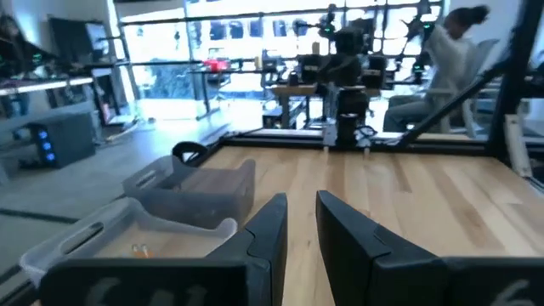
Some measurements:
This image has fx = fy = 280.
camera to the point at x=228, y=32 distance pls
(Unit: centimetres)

I'd say 417.7 centimetres.

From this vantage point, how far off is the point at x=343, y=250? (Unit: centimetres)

About 7.4 centimetres.

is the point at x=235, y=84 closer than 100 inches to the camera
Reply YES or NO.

NO

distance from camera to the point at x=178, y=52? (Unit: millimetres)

Close to 4372 millimetres.

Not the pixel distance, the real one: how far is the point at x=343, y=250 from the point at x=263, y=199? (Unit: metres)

They're about 0.460 metres apart.

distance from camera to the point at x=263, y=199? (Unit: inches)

Looks like 20.8 inches.

